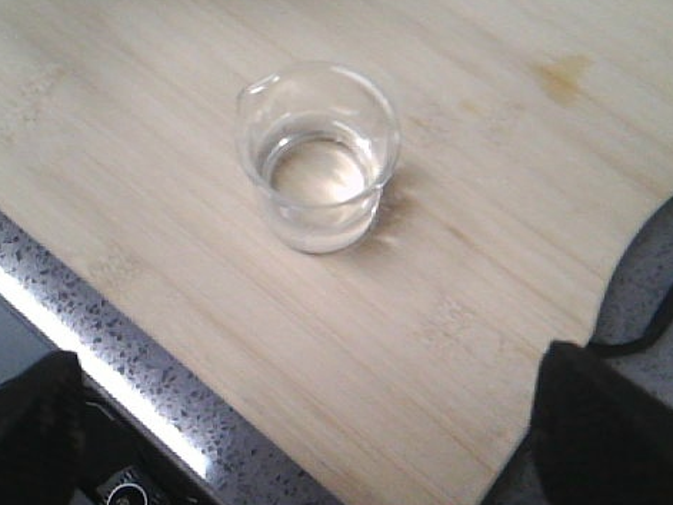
Kindly provide the distance between the spot at (663, 341) and the spot at (276, 359). I need it in cm. A rough figure will do. Leave out the unit.

15

Is the spot at (136, 419) nearer than 60cm to the camera or not? True or false?

true

Tell me the distance between the camera and the spot at (122, 159). I need it in cm. A rough figure will do. Leave out the unit.

26

Please compute the straight-line distance between the spot at (315, 283) and the spot at (122, 159). I need it in cm. A rough figure will do. Leave out the unit.

9

How much distance separates the camera from the spot at (59, 285) in cm? A rough figure will do. Leave out the unit.

26

Roughly how far is the spot at (136, 419) from the spot at (59, 285) in the actual scene in cm? A rough figure will do. Leave out the unit.

6

Distance of the spot at (276, 359) from the lens in cm? A rough figure will do. Leave out the unit.

25

